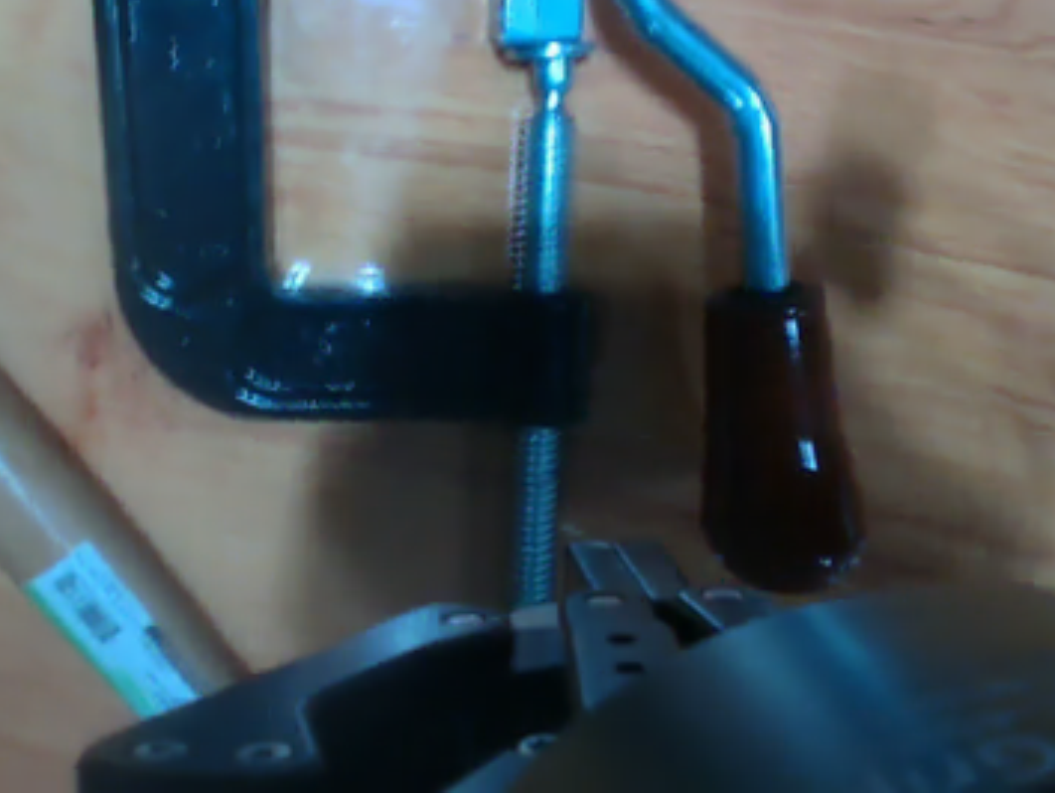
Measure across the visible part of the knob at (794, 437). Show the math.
True size ≈ 3.3 cm
Endpoints: (708, 446), (842, 433)
Apparent size = √((842 − 708)² + (446 − 433)²) = 135 px
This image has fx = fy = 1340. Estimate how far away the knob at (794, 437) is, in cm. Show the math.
Depth = focal length × true size / apparent size = 1340 × 3.3 / 135 = 32.8 cm
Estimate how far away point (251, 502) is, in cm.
40.6
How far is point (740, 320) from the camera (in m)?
0.339
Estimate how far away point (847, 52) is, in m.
0.378
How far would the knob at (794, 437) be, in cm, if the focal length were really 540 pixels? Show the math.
Depth = focal length × true size / apparent size = 540 × 3.3 / 135 = 13.2 cm
